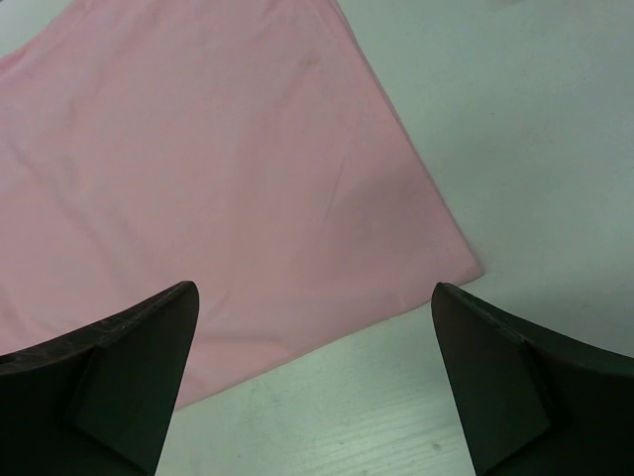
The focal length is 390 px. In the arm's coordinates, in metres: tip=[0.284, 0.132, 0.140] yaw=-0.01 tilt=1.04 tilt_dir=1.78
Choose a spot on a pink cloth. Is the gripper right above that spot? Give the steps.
Pink cloth: pixel (219, 144)
Going straight down, the gripper lands at: (380, 286)
Offset right in the picture ≈ -0.140 m
Offset up in the picture ≈ 0.125 m
Picture right, in the arm's axes = (cos(yaw), sin(yaw)) = (cos(-0.01), sin(-0.01)) = (1.000, -0.010)
Picture up, in the arm's axes = (-sin(yaw), cos(yaw)) = (0.010, 1.000)
Move = offset right × picture right + offset up × picture up = -0.140 × (1.000, -0.010) + 0.125 × (0.010, 1.000) = (-0.139, 0.126) m
New position = tip + move = (0.284, 0.132) + (-0.139, 0.126) = (0.145, 0.258) m
Distance to move = √((-0.139)² + 0.126²) = 0.188 m
Lined up (within 0.02 m)? 0.188 ≥ 0.02, so no
